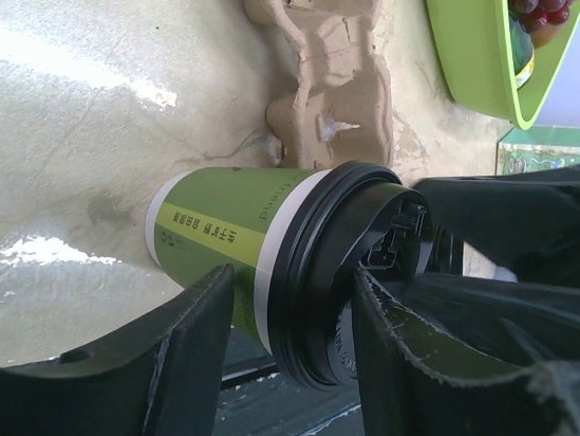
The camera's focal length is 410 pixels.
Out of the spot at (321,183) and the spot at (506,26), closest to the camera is the spot at (321,183).
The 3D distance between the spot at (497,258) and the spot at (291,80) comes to 17 centimeters.
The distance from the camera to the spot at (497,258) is 21 centimeters.
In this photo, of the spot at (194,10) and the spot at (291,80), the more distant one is the spot at (291,80).
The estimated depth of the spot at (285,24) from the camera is 20 centimeters.
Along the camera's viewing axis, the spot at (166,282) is 23 centimeters out.
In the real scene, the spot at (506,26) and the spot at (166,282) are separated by 32 centimeters, point to point.
